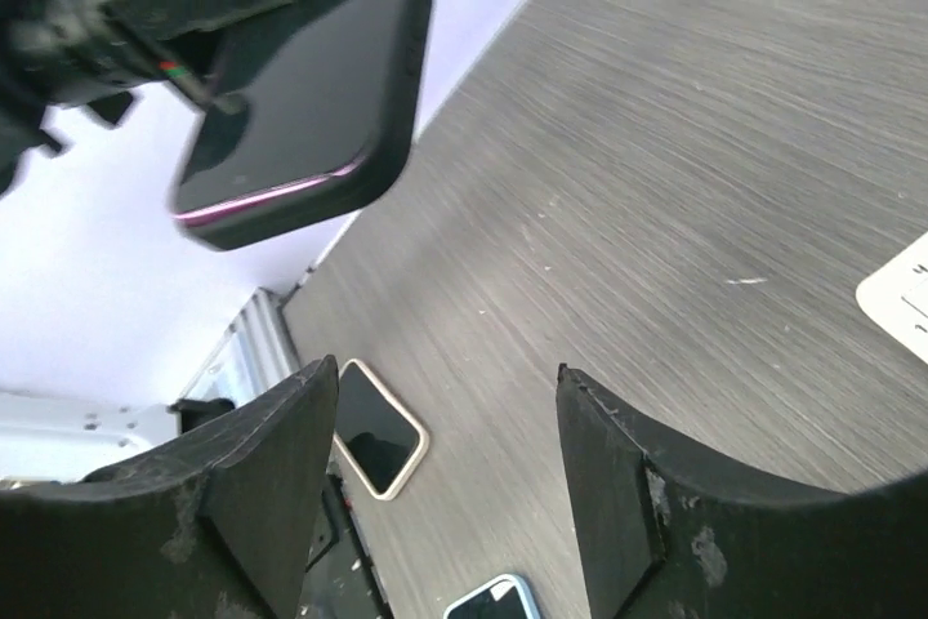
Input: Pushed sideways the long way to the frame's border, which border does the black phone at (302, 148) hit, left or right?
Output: right
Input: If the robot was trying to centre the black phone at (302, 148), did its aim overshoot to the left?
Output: no
